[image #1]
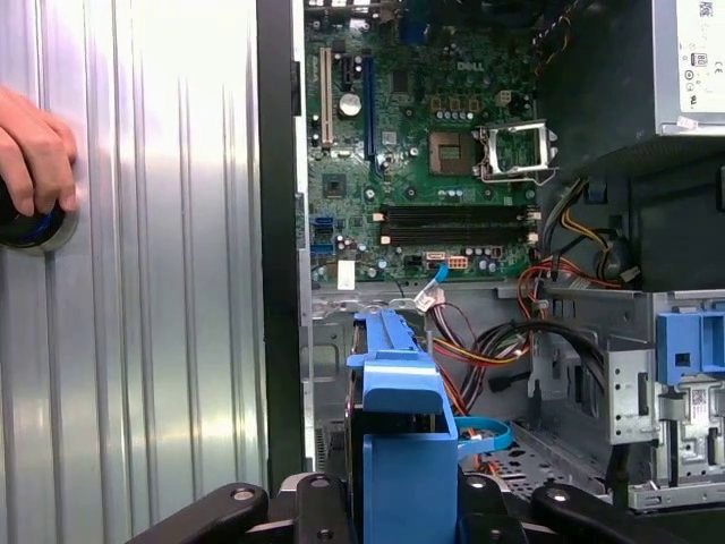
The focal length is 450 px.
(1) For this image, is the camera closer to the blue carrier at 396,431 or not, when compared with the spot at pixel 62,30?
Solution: Yep
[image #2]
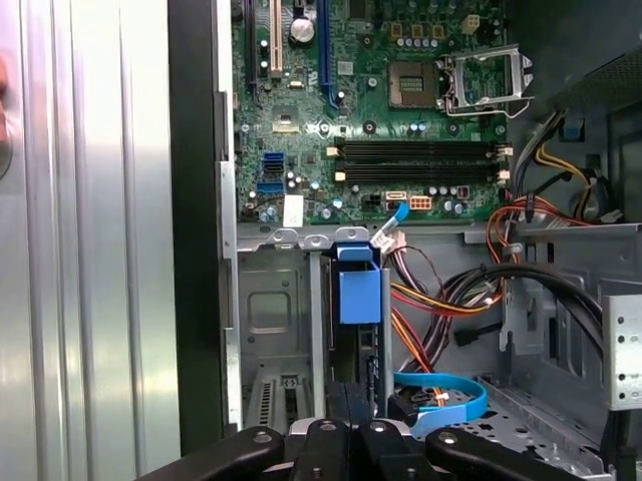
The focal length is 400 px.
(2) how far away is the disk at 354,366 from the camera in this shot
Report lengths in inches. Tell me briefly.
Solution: Maybe 7.9 in.
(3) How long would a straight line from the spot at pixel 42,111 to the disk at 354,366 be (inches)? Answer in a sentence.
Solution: My estimate is 13.1 in.
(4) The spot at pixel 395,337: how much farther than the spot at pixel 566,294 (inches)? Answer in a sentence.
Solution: The spot at pixel 395,337 is farther by 3.5 in.
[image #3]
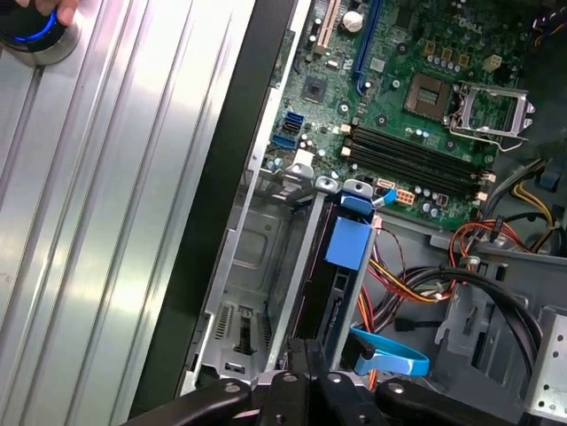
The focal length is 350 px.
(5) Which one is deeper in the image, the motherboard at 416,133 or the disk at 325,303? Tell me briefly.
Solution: The motherboard, I'd say.
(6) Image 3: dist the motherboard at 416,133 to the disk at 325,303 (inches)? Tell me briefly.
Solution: Just about 8.6 in.
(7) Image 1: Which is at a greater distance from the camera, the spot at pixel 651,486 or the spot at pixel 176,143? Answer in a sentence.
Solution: It would be the spot at pixel 176,143.
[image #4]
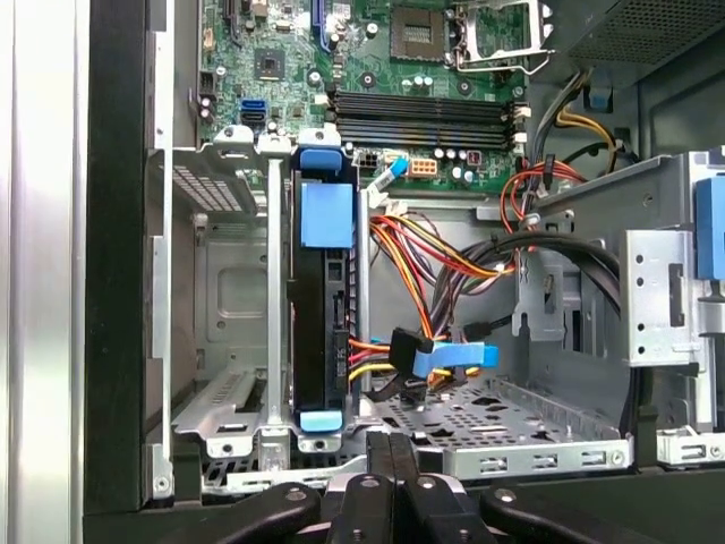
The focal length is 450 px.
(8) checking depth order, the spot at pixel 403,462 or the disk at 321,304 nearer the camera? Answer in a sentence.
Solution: The spot at pixel 403,462 sits closer.
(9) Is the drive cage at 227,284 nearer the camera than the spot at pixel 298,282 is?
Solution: Nope
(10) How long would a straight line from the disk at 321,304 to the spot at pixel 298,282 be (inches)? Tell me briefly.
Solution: Around 0.5 in, point to point.
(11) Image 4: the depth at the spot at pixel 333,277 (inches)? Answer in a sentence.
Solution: The camera is 7.4 in from the spot at pixel 333,277.
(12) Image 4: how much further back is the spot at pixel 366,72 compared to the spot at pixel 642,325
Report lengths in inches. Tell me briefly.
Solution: Roughly 5.3 in farther from the camera.
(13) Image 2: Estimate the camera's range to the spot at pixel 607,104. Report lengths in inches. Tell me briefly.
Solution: Approximately 13.0 in.
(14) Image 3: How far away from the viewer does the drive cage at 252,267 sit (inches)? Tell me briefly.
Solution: 13.6 in or so.
